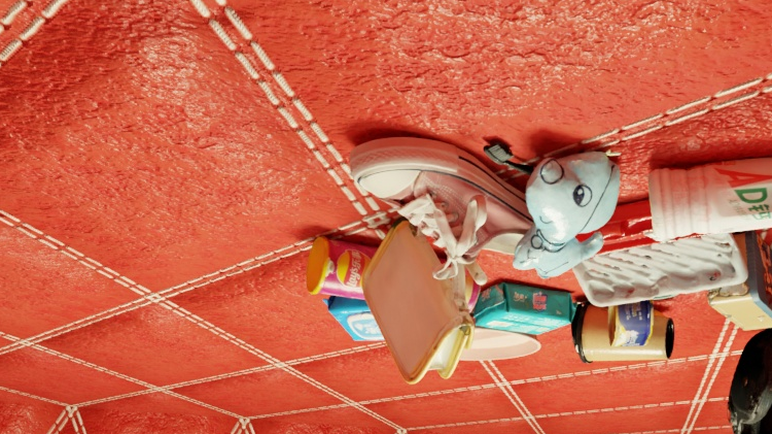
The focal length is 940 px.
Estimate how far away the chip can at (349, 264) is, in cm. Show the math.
Edge pixels: (307, 263), (477, 294)
Physical size parallel to the image plane ≈ 21.7 cm
Apparent size = sqrt((477 - 307)^2 + (294 - 263)^2) = 173 px
Distance from the camera = focal length * physical size / apparent size = 940 * 21.7 / 173 = 117.9 cm
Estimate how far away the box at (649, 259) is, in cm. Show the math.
Edge pixels: (573, 273), (738, 245)
Physical size parallel to the image plane ≈ 18.7 cm
Apparent size = sqrt((738 - 573)^2 + (273 - 245)^2) = 167 px
Distance from the camera = focal length * physical size / apparent size = 940 * 18.7 / 167 = 105.3 cm
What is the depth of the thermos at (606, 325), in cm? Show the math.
Edge pixels: (572, 333), (674, 329)
Physical size parallel to the image plane ≈ 14.8 cm
Apparent size = sqrt((674 - 572)^2 + (333 - 329)^2) = 102 px
Distance from the camera = focal length * physical size / apparent size = 940 * 14.8 / 102 = 136.4 cm
